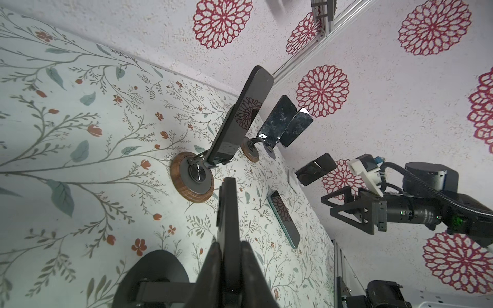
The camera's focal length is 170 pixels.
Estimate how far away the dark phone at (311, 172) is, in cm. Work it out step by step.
True size: about 14.6 cm
Edges: (299, 180), (332, 159)
Size in the image = sqrt((332 - 299)^2 + (180 - 159)^2) = 39 px
Distance = focal length * true size / size in the image = 170 * 14.6 / 39 = 63.6 cm
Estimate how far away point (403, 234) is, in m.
0.664
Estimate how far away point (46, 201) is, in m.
0.162
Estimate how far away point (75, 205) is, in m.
0.176
